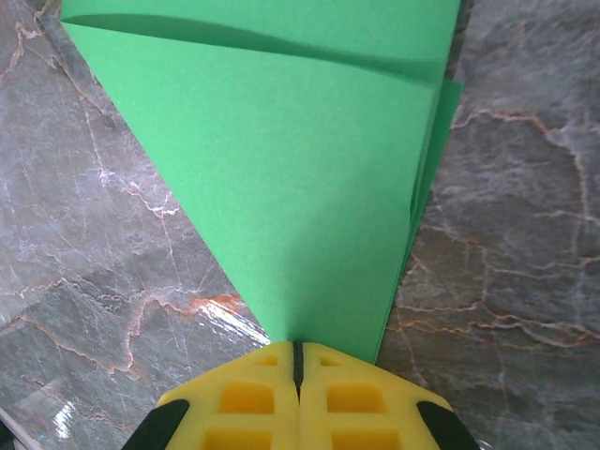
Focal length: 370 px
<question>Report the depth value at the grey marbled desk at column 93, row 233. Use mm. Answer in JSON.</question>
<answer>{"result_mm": 128}</answer>
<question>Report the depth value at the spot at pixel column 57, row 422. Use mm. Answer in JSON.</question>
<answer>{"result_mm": 204}</answer>
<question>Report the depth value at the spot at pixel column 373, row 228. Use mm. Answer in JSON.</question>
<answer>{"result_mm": 71}</answer>
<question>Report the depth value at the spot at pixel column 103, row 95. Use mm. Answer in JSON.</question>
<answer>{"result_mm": 105}</answer>
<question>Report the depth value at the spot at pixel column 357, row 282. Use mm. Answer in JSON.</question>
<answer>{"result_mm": 77}</answer>
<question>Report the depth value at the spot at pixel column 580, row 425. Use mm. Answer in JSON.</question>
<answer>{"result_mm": 64}</answer>
